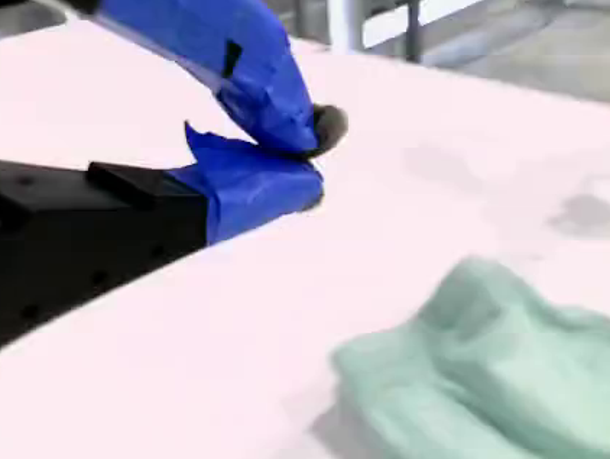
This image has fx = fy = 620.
Q: Estimate the true distance between the spot at pixel (298, 323) and the spot at pixel (181, 446). I need it in inches. Reply in plain English.
A: About 2.8 inches.
Q: how far the spot at pixel (205, 374) from the spot at pixel (344, 84)
I need it in inches. Reply in plain English.
A: Roughly 11.7 inches in a straight line.
Q: Estimate how far from the lens the spot at pixel (181, 446) is. I need it in inches. Reply in plain English.
A: Maybe 10.1 inches.
Q: Quick one: depth of the spot at pixel (328, 316)? I need it in inches. Reply in plain English.
A: Somewhere near 11.5 inches.
Q: Between the spot at pixel (344, 84) and the spot at pixel (205, 374), which is nearer the lens? Reply in plain English.
A: The spot at pixel (205, 374), it seems.
Q: How far does the camera sit from the spot at pixel (331, 419)? I need it in inches. Reply in plain English.
A: Somewhere near 9.8 inches.
Q: How far into the scene is the spot at pixel (298, 323), counting from the camera? I need it in inches. Reply in plain English.
A: Looks like 11.5 inches.
